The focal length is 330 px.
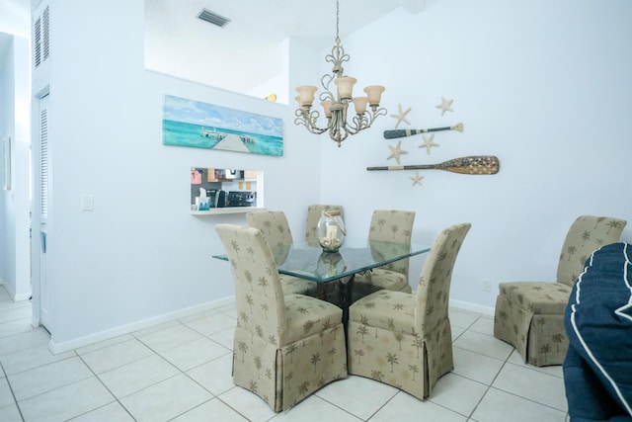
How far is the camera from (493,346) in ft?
8.20

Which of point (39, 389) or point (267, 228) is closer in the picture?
point (39, 389)

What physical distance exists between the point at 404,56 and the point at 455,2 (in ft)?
2.13

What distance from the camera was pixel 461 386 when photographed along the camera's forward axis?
1.98m

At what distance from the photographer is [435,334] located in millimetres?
1962

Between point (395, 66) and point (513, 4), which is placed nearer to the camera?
point (513, 4)

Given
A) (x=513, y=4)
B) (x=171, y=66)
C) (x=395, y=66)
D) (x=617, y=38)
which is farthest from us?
(x=171, y=66)

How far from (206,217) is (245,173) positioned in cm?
220

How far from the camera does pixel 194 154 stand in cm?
318

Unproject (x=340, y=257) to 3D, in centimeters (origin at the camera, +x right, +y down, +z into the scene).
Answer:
(17, 32, 228)

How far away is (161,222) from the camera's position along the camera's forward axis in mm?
2967

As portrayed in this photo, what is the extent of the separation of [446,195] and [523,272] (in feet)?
3.12

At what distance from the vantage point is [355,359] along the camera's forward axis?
208 cm

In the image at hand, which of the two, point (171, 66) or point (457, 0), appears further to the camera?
point (171, 66)

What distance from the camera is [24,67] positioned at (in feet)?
11.6

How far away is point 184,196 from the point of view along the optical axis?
3.11 m

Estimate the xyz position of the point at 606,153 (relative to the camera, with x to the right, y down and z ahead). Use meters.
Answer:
(2.16, -0.42, 2.46)

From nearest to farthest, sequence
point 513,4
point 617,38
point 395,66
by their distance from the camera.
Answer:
1. point 617,38
2. point 513,4
3. point 395,66

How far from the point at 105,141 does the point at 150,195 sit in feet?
1.76

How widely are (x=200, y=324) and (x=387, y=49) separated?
344 centimetres

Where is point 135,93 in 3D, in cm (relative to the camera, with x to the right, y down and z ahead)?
(-150, -98, 277)

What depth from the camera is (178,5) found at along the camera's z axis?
10.9 ft

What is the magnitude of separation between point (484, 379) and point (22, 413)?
2.61m
